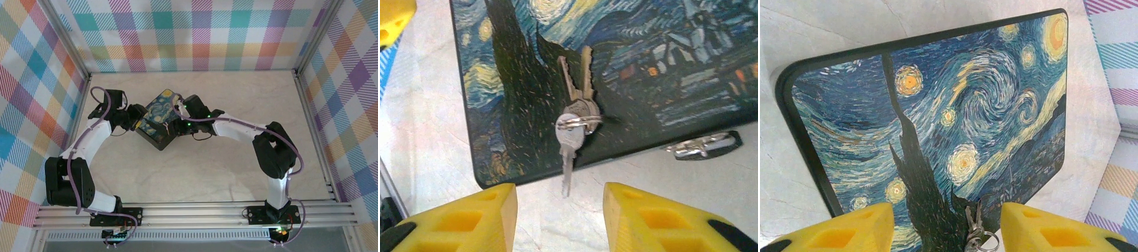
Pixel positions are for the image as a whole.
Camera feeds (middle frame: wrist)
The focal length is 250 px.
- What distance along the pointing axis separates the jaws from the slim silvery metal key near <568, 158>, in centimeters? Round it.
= 2
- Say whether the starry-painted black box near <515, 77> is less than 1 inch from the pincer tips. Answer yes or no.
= No
